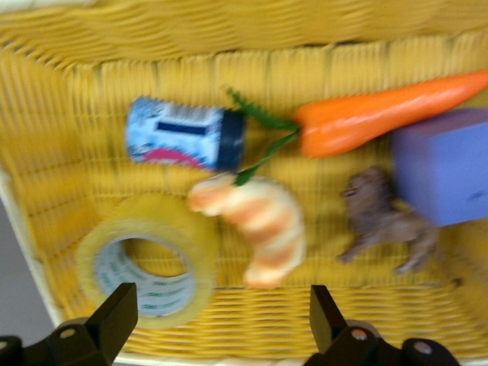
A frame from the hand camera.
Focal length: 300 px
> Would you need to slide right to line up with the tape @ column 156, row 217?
no
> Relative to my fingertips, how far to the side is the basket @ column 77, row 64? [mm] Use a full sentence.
Measured left/right from the fingertips, the basket sits 120 millimeters to the left.
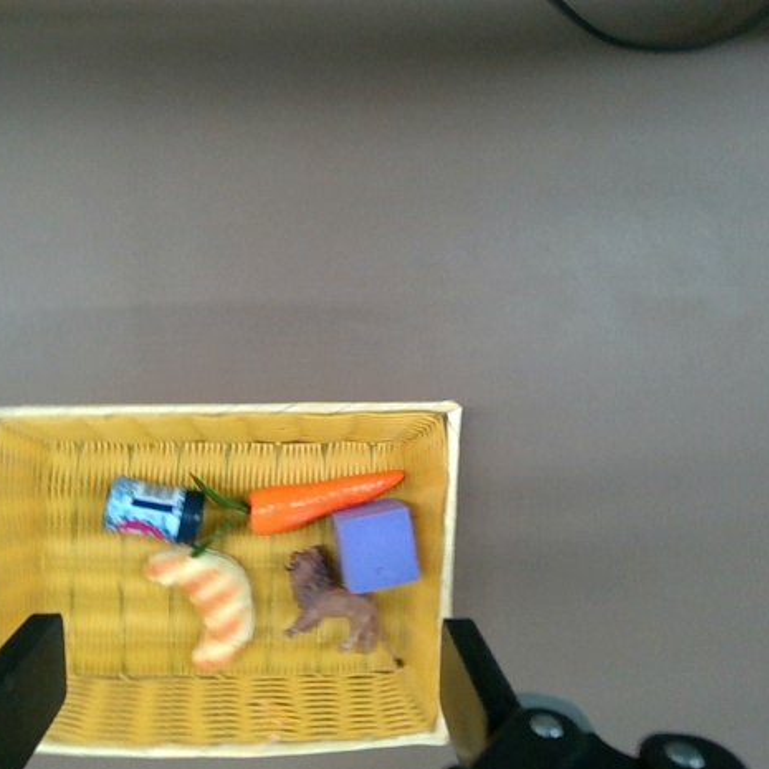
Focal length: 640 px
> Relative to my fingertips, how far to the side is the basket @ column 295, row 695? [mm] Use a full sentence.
Measured left/right from the fingertips, the basket sits 8 millimeters to the right.
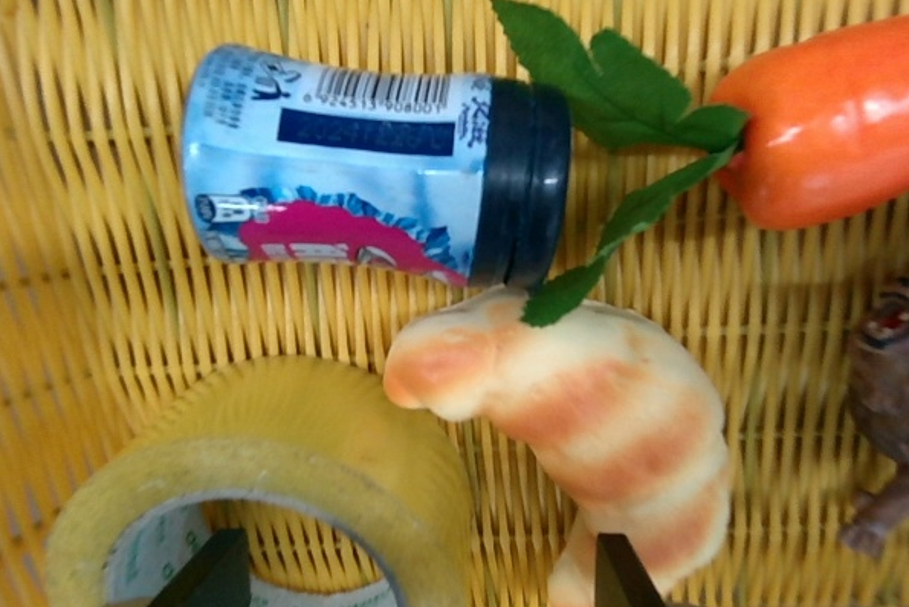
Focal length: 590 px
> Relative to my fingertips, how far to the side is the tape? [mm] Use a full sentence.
Measured left/right from the fingertips, the tape sits 29 millimeters to the left.
